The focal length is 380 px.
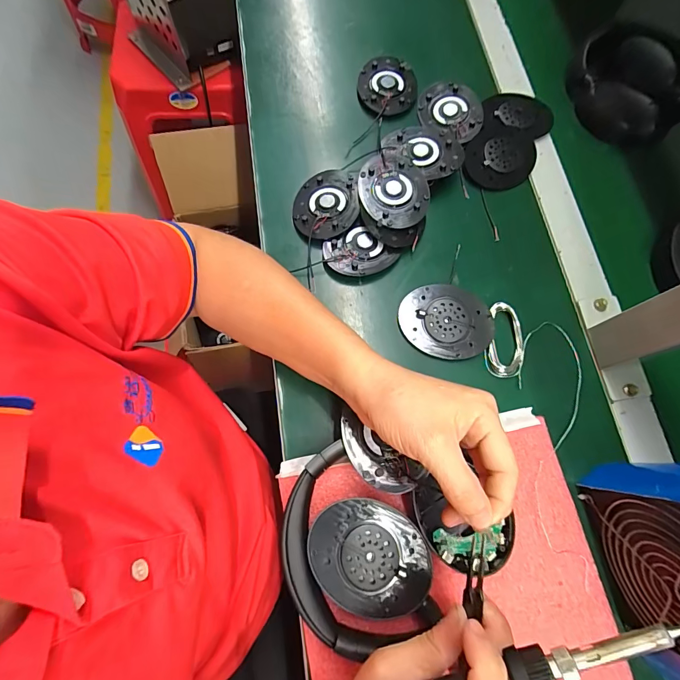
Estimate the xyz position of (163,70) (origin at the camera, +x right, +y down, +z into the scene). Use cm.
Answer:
(-34.7, -52.8, 73.9)

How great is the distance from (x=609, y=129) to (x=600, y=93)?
4.4cm

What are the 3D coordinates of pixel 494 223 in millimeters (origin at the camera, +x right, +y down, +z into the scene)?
(160, -121, 390)

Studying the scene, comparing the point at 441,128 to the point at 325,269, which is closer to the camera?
the point at 325,269

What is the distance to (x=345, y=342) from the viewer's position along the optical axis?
26.1cm

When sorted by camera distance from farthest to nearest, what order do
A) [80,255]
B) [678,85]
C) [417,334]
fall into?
[678,85] > [417,334] > [80,255]

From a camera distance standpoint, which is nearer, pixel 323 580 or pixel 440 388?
pixel 440 388

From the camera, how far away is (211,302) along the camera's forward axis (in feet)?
1.053

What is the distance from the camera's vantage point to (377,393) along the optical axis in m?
0.238

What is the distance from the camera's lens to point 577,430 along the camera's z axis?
0.330 metres

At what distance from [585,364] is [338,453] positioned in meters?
0.246

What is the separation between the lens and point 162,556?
246 mm

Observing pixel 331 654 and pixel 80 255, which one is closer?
pixel 80 255

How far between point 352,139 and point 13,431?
1.290ft

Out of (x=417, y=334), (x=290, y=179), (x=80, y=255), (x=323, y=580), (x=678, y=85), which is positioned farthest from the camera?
(x=678, y=85)

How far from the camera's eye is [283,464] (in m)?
0.318

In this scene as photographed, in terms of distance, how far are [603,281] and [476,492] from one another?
0.287 m

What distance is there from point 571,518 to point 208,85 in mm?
931

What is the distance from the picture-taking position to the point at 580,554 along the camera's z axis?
11.77 inches

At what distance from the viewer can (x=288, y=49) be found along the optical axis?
1.464 ft

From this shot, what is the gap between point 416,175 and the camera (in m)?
0.383

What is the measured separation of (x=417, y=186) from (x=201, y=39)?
0.639 meters

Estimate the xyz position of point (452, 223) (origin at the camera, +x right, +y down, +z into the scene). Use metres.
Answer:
(0.113, -0.116, 0.377)
